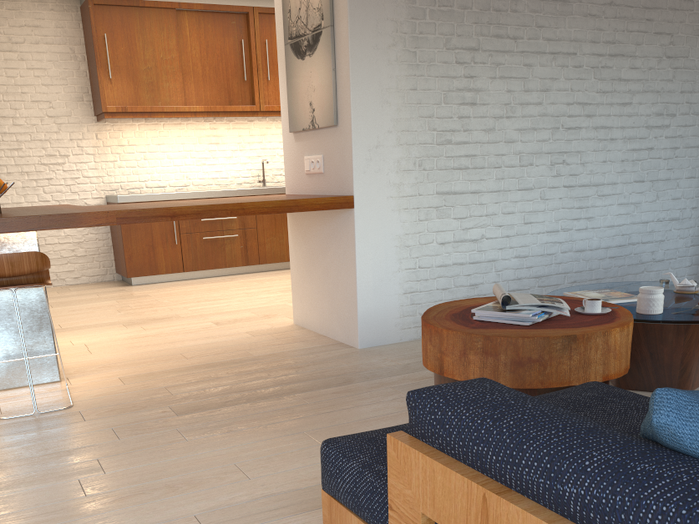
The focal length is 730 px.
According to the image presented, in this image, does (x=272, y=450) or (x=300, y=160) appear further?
(x=300, y=160)

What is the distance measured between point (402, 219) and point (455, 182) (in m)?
0.44

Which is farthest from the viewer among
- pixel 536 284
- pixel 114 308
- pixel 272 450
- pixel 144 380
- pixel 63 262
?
pixel 63 262

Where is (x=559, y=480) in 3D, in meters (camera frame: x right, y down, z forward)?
(0.32, 0.33, 1.07)

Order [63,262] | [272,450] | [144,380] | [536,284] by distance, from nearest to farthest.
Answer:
1. [272,450]
2. [144,380]
3. [536,284]
4. [63,262]

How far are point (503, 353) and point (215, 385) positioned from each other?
1.71 metres

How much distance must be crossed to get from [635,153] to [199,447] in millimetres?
3951

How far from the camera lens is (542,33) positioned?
4933mm

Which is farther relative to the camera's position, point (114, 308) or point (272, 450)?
point (114, 308)

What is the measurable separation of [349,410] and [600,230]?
113 inches

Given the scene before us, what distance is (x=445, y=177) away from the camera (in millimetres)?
4690

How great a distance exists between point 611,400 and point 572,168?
3416mm

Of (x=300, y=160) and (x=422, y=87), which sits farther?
(x=300, y=160)

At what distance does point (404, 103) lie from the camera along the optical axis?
450 centimetres

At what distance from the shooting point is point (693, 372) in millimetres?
3369

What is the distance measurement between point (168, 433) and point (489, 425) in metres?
2.15

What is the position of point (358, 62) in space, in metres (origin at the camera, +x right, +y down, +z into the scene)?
(0.05, -1.08, 4.34)

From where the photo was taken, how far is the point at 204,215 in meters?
3.98

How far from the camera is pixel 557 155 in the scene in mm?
5097

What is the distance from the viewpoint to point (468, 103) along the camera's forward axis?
186 inches

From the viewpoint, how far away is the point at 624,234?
5.48 metres

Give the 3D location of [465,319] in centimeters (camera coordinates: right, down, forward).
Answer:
(48, 24, 306)

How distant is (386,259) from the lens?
4.54 m
